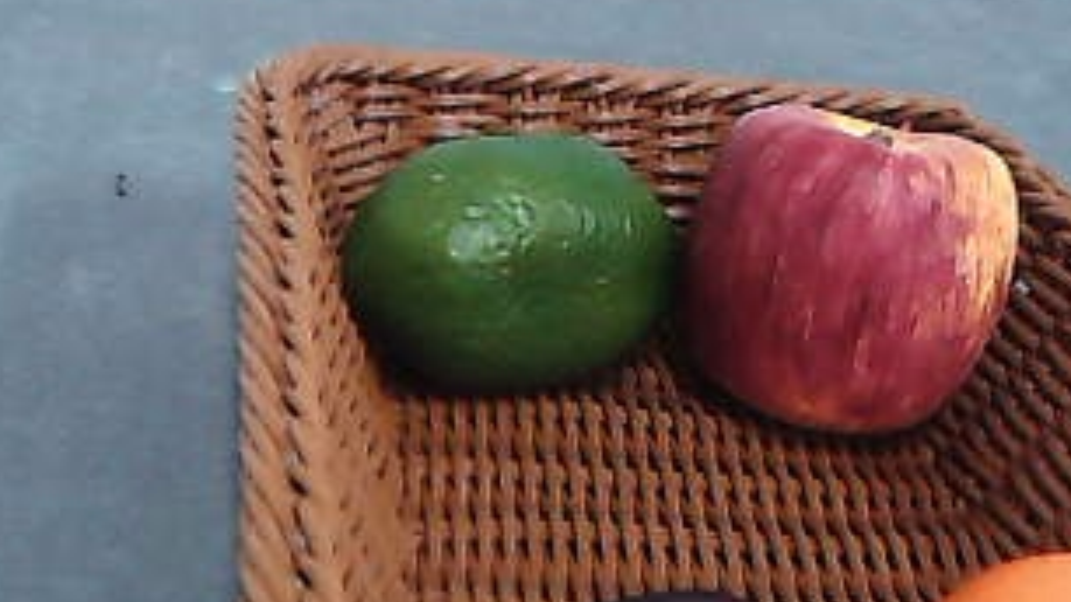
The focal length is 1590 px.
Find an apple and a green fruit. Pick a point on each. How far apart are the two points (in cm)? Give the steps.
Apple: pixel (852, 239), depth ≈ 33.3 cm
Green fruit: pixel (512, 257), depth ≈ 33.9 cm
Offset across the image ≈ 7.1 cm
Depth offset = 33.9 − 33.3 = 0.6 cm
Distance = √(offset across the image² + depth offset²) = √(7.1² + 0.6²) = 7.1 cm
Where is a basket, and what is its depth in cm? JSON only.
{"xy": [418, 526], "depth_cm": 32.6}
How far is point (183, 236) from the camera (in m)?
0.444
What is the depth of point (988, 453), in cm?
35.7
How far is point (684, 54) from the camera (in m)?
0.619
